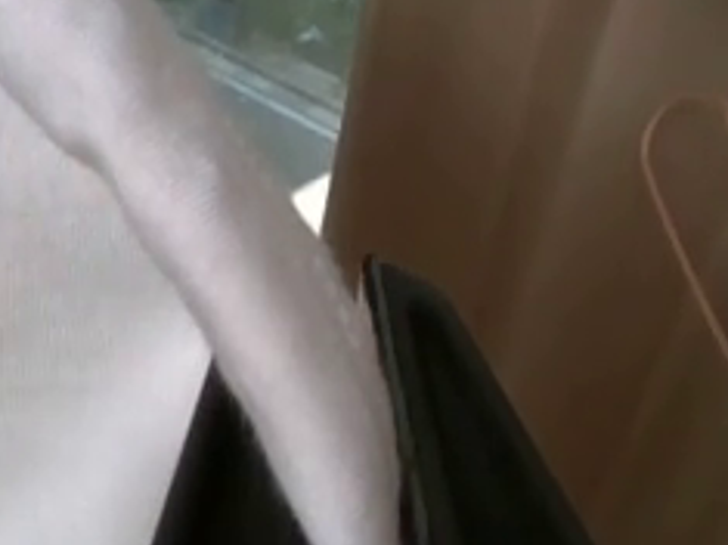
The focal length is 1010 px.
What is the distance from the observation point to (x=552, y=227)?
677mm

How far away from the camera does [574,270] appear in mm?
691

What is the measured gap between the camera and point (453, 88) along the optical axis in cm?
72.7

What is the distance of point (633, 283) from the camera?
0.70m

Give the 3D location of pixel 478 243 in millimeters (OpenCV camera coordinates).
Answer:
(88, -22, 806)

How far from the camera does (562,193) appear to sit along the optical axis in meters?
0.67

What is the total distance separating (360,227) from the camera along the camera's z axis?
806 mm

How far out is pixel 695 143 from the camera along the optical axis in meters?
0.62

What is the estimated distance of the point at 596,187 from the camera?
65.5cm

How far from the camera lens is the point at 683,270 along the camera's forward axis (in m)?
0.68
